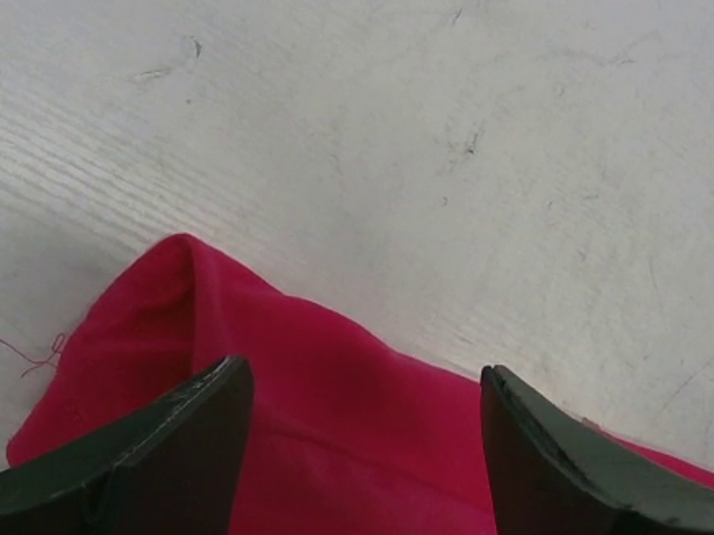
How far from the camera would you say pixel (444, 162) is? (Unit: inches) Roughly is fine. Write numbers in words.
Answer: Nine inches.
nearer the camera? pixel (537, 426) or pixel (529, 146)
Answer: Pixel (537, 426).
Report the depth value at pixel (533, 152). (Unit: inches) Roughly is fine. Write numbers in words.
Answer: Nine inches.
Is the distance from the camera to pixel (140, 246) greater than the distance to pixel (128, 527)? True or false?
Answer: True.
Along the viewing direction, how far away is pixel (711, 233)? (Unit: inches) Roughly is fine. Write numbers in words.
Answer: Eleven inches.
